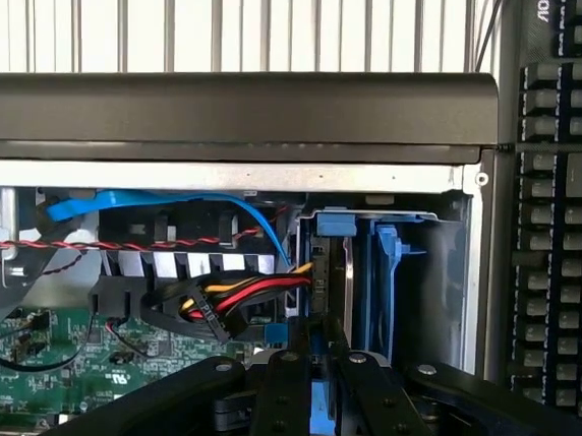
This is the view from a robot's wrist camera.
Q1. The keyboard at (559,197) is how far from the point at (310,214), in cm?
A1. I'd say 21.9 centimetres.

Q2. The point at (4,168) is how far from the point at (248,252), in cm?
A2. I'd say 12.2 centimetres.

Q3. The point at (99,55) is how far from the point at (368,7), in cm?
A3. I'd say 22.8 centimetres.

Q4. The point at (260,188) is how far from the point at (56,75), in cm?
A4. I'd say 9.9 centimetres.

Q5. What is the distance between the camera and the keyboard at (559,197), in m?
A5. The depth is 0.290 metres.

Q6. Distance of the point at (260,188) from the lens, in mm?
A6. That's 158 millimetres.

